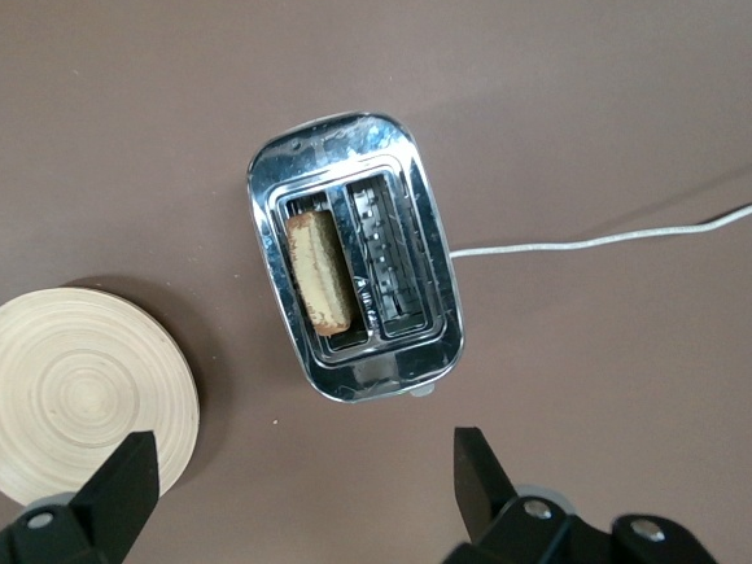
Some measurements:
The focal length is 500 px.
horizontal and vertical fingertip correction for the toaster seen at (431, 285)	Right by 9 cm, then up by 0 cm.
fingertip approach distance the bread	23 cm.
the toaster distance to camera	44 cm.
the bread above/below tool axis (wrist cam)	Up by 2 cm.
